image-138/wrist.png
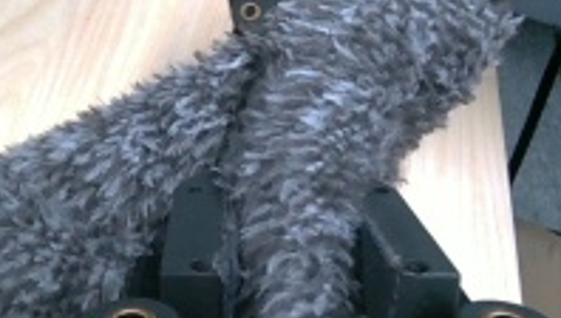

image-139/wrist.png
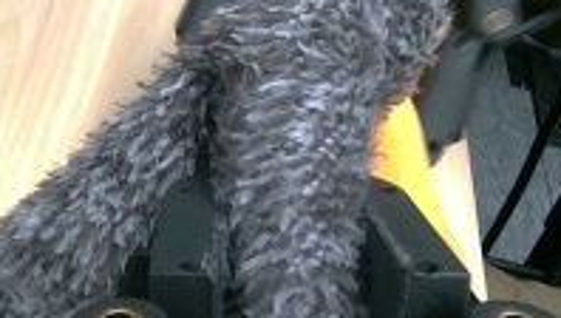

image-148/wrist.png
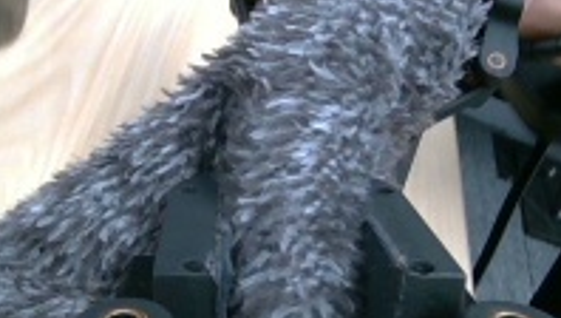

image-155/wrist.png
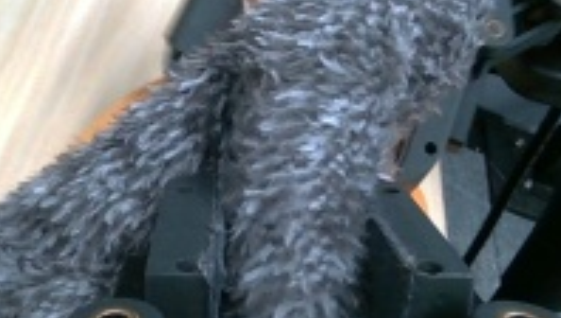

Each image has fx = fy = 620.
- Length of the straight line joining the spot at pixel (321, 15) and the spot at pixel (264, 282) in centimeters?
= 4.8
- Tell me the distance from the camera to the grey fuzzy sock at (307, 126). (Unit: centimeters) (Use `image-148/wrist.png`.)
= 10.2
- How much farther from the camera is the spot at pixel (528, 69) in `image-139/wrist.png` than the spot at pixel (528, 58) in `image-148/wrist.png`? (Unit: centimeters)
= 117.4
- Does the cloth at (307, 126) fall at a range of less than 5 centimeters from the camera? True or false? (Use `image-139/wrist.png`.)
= false
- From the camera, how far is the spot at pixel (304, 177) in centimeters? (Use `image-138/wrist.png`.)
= 9.0
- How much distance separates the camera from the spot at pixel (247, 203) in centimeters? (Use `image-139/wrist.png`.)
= 9.4
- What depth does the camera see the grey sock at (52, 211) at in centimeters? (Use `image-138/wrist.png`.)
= 8.5
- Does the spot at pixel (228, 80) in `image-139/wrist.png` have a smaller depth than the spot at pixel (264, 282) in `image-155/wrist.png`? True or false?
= false
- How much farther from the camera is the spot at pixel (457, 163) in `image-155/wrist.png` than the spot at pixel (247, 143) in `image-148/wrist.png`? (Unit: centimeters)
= 136.2
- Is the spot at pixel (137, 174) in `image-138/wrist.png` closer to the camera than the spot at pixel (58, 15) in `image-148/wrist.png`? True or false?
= true
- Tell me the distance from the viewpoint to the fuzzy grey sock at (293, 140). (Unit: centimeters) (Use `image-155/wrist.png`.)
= 9.5
